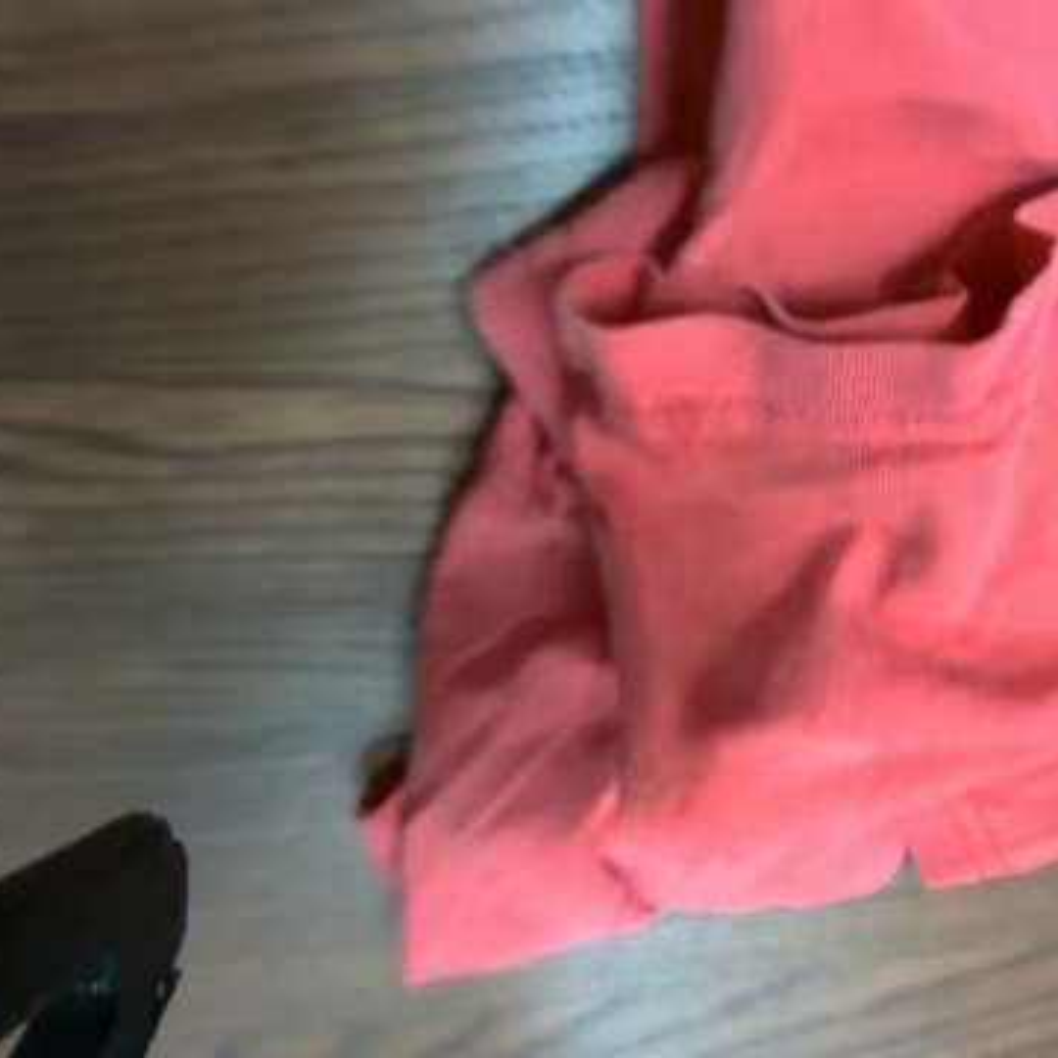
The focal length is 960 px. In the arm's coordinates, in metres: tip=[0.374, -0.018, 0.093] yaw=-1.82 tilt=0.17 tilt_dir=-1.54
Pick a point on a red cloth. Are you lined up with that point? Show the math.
Red cloth: at (1012, 339)
Spot straight below the gripper: (555, 513)
Gap right in the image ≈ 0.080 m
Gap up in the image ≈ 0.034 m
Image right, in the arm's axes = (cos(yaw), sin(yaw)) = (cos(-1.82), sin(-1.82)) = (-0.247, -0.969)
Image up, in the arm's axes = (-sin(yaw), cos(yaw)) = (0.969, -0.247)
Move = gap right × image right + gap up × image up = 0.080 × (-0.247, -0.969) + 0.034 × (0.969, -0.247) = (0.013, -0.086) m
New position = tip + move = (0.374, -0.018) + (0.013, -0.086) = (0.387, -0.104) m
Distance to move = √(0.013² + (-0.086)²) = 0.087 m
Lined up (within 0.02 m)? 0.087 ≥ 0.02, so no
